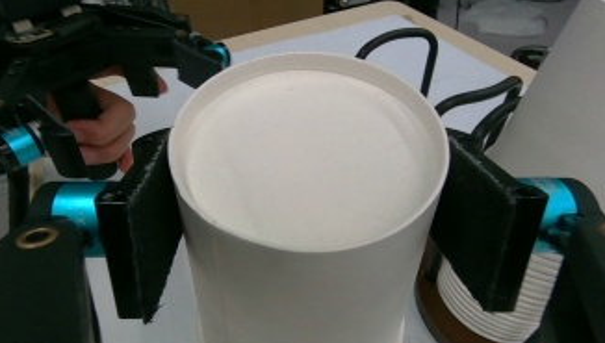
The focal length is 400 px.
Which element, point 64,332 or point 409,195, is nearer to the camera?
point 64,332

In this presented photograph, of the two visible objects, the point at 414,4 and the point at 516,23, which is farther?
the point at 516,23

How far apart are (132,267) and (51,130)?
4.06 inches

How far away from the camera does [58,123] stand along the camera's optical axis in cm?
15.2

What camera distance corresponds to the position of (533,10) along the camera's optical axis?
2.342 meters

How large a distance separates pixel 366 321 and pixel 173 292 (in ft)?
0.705

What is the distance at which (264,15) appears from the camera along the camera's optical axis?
1.987m

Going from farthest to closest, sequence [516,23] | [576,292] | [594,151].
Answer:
[516,23] > [594,151] > [576,292]

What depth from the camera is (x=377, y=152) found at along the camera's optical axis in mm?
91

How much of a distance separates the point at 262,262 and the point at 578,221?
0.184 ft

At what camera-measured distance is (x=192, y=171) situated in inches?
3.37

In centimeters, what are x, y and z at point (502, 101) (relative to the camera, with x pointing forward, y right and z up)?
(44.6, 21.1, 7.5)

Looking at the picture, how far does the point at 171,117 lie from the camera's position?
42.8 cm

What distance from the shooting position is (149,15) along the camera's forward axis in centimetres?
22.5

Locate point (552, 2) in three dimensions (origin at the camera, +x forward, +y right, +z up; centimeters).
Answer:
(240.4, 140.6, 95.7)

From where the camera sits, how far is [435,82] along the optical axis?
1.558ft

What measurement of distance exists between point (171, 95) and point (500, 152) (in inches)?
14.53

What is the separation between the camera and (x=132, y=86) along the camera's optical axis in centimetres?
23.4

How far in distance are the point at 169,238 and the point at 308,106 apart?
45 millimetres

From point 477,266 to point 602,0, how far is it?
0.378 feet

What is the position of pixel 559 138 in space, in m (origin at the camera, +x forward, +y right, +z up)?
(0.165, 0.100, 0.013)

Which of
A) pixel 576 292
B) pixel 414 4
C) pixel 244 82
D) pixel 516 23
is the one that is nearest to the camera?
pixel 576 292

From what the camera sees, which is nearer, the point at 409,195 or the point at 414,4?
the point at 409,195
